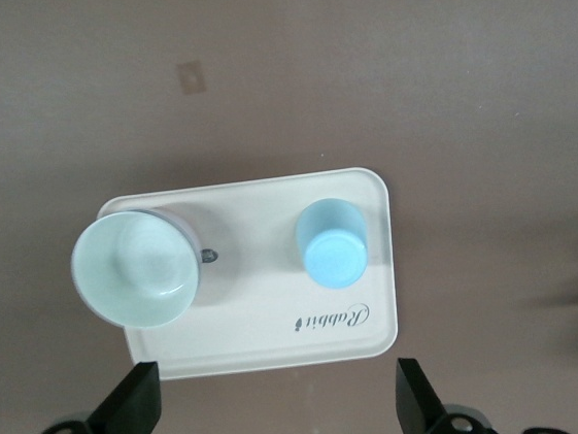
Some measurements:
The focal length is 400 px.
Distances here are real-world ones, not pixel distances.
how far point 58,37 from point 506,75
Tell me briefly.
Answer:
The distance separating point 58,37 and point 506,75 is roughly 43.8 cm.
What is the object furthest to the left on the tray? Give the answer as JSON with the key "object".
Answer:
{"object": "pale cup or mug"}
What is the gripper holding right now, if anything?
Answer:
Nothing, it's empty
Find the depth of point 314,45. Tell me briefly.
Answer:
Measured from the camera, point 314,45 is 38.3 cm away.
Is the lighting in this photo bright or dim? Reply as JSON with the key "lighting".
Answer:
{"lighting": "dim"}
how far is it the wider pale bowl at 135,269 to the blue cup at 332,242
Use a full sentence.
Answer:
The blue cup at 332,242 lies at a distance from the wider pale bowl at 135,269 of about 22.1 cm.
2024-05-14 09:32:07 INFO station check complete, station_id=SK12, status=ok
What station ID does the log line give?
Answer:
SK12
